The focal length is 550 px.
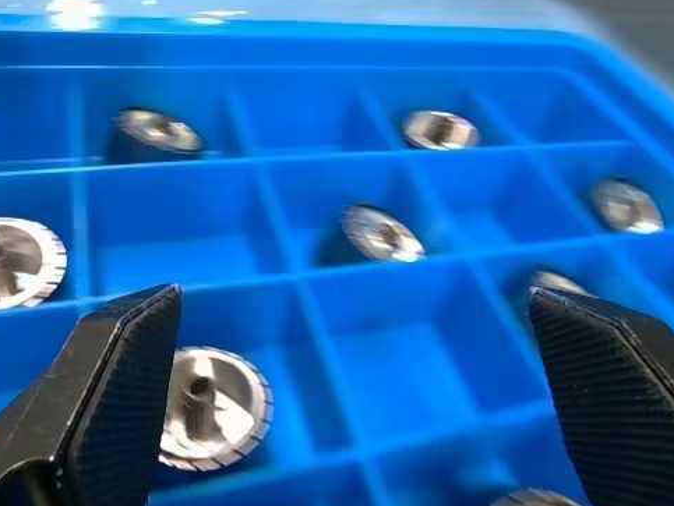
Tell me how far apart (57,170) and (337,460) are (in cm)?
10.9

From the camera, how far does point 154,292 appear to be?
94mm

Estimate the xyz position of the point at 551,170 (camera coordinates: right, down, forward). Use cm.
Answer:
(8.4, -3.2, 22.0)

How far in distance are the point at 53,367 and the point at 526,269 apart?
14.8 centimetres

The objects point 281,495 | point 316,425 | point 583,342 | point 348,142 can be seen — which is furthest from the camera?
point 348,142

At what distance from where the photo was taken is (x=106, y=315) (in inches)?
3.12

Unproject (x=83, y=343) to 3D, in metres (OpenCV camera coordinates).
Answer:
(-0.035, 0.012, 0.072)

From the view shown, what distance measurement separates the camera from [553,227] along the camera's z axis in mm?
206

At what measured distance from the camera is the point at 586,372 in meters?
0.087

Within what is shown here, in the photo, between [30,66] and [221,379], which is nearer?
[221,379]

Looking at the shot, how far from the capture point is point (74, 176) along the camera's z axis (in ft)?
0.493

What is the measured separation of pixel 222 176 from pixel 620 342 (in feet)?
0.399

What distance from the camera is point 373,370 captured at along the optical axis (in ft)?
0.544

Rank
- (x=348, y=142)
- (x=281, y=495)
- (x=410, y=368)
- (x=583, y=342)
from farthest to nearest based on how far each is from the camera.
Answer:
1. (x=348, y=142)
2. (x=410, y=368)
3. (x=281, y=495)
4. (x=583, y=342)

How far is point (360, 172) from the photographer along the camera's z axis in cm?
18.7

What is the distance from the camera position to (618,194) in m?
0.216

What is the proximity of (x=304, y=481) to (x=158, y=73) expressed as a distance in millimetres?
138

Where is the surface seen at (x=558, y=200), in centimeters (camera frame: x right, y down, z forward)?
(8.0, -1.9, 20.4)

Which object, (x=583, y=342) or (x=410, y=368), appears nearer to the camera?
(x=583, y=342)

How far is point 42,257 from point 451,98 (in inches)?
6.73

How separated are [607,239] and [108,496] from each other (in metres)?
0.172

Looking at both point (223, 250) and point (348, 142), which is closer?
point (223, 250)

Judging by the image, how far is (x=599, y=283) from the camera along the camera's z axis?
189 mm
